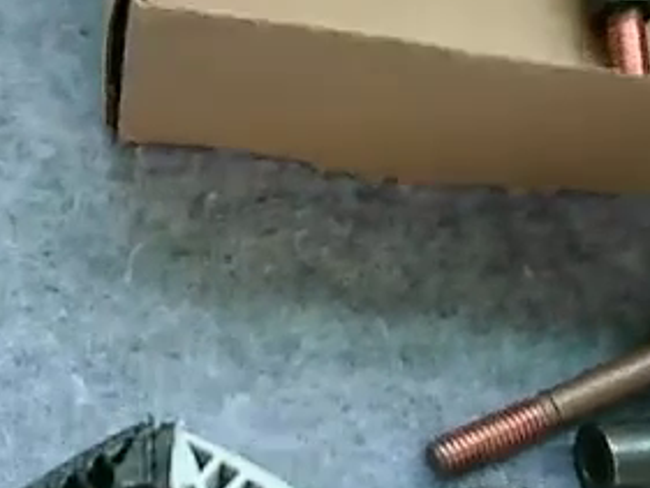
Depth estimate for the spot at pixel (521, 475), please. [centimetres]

23.5 cm

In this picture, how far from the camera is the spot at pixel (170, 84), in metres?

0.214 m

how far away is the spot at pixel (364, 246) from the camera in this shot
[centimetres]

24.6 cm

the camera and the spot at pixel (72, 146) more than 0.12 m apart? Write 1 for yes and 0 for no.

1

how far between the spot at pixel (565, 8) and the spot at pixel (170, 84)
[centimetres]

10.9 cm

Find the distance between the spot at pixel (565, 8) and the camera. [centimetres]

26.9 cm

